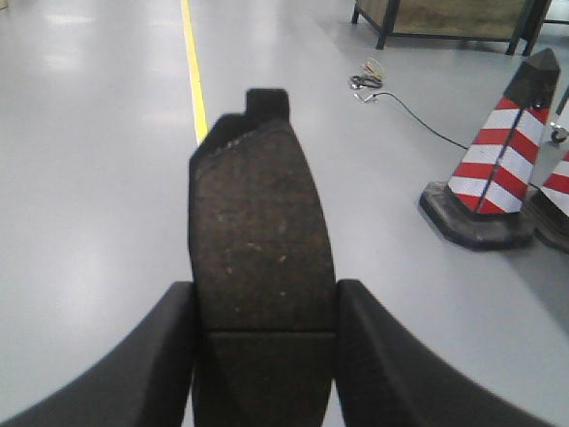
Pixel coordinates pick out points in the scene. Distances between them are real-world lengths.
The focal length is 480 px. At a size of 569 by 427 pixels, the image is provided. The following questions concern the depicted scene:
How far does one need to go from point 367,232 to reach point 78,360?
1.03 metres

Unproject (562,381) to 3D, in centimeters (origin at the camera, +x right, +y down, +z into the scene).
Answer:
(75.2, 45.5, 134.5)

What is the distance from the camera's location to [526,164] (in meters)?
1.67

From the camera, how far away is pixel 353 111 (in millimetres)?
2551

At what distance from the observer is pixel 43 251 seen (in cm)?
146.3

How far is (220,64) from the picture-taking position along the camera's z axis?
112.48 inches

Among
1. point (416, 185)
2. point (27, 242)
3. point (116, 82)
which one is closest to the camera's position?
point (27, 242)

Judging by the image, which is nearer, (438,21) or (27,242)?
(27,242)

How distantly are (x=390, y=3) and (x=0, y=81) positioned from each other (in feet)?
8.14

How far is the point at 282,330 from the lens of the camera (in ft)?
0.40

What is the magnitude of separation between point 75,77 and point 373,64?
5.982 ft

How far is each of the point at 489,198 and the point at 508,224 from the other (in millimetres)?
145

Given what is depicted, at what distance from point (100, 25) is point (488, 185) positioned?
2.75 meters

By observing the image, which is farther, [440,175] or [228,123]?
[440,175]

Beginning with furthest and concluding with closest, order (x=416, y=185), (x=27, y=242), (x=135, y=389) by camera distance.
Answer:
(x=416, y=185), (x=27, y=242), (x=135, y=389)

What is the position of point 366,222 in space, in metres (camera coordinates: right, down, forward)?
(0.306, 0.033, 1.798)

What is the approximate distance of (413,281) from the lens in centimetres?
158.0

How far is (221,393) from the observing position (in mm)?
124

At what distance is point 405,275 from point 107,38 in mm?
2478

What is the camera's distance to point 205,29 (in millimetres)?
3359

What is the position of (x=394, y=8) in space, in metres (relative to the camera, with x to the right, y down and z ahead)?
(0.758, -1.420, 3.283)

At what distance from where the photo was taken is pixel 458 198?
1.82 metres

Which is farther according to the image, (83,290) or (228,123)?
(83,290)
